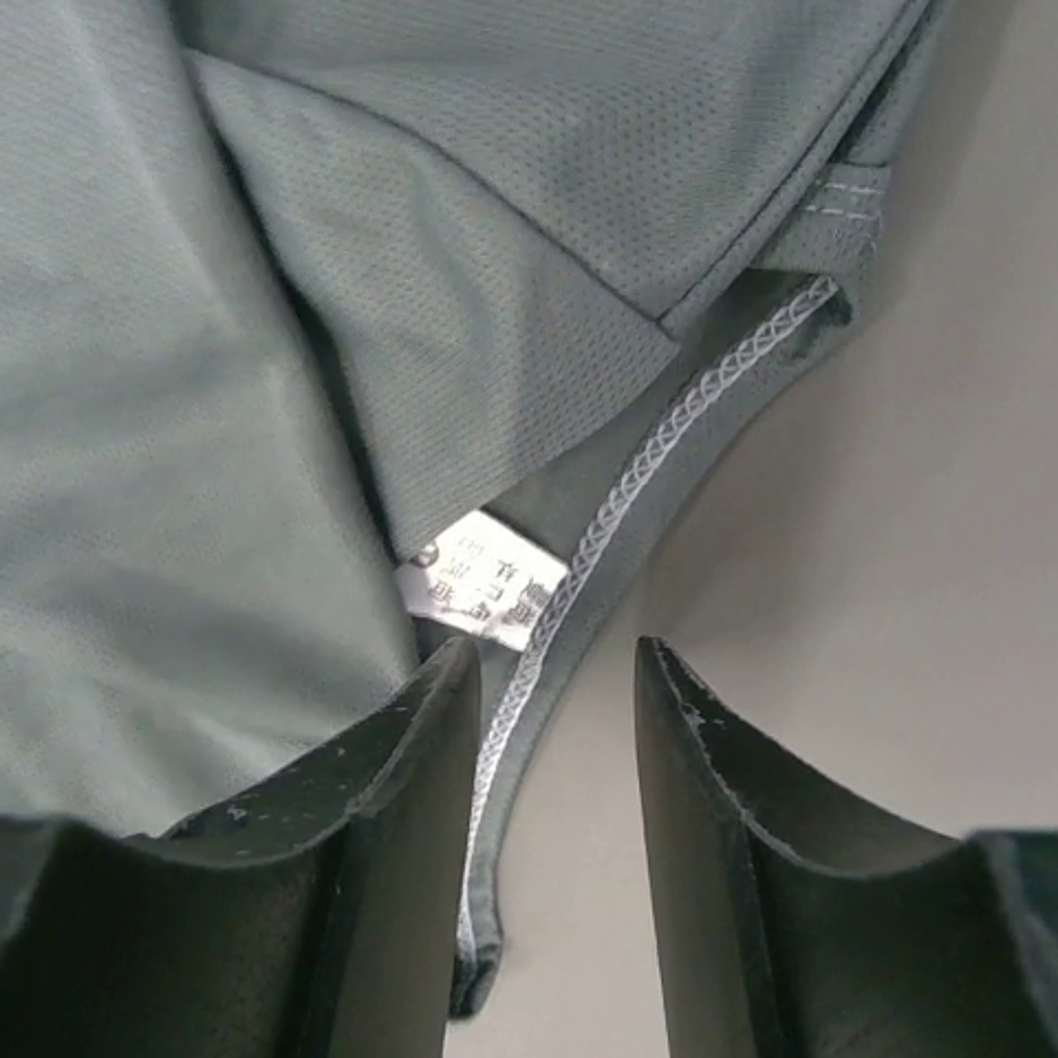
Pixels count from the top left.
How wide does the small white label measure in millimeters? Number only.
24
